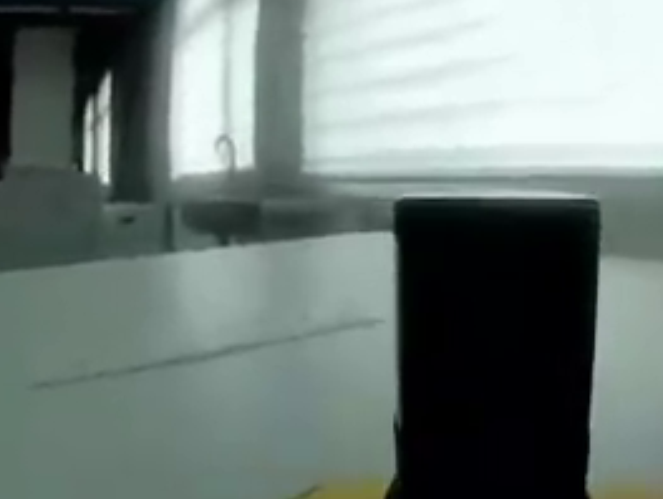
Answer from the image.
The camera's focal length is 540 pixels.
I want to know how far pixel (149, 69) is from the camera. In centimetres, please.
Depth: 440.2 cm.
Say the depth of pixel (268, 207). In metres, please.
Pixel (268, 207) sits about 1.673 m away.
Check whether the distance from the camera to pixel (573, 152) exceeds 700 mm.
yep
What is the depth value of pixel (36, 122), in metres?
Close to 4.650 m.
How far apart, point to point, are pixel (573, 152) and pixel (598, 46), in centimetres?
~27.5 cm
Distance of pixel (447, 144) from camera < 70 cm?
nope
